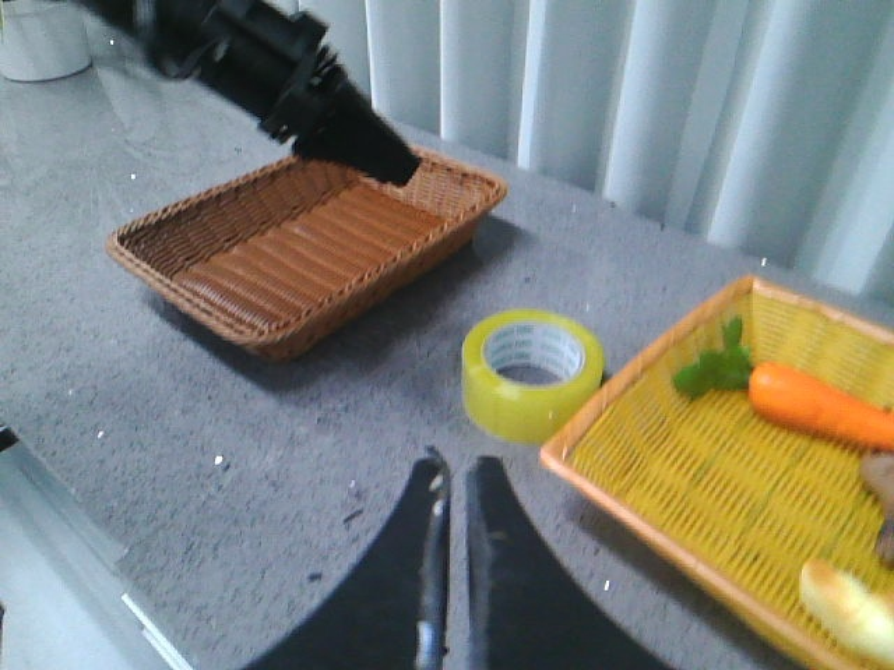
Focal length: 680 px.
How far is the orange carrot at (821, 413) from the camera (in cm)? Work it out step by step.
Real span ≈ 3.6 cm
Edges: (814, 433), (831, 387)
Span in the image = sqrt((831 - 814)^2 + (433 - 387)^2) = 49 px
Depth = focal length * real span / span in the image = 680 * 3.6 / 49 = 50.0 cm
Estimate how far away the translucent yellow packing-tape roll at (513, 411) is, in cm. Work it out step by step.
Real span ≈ 10.5 cm
Edges: (463, 376), (601, 376)
Span in the image = 601 - 463 = 138 px
Depth = focal length * real span / span in the image = 680 * 10.5 / 138 = 51.7 cm
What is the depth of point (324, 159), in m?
0.404
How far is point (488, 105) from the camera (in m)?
0.879
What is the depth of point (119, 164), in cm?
89.3
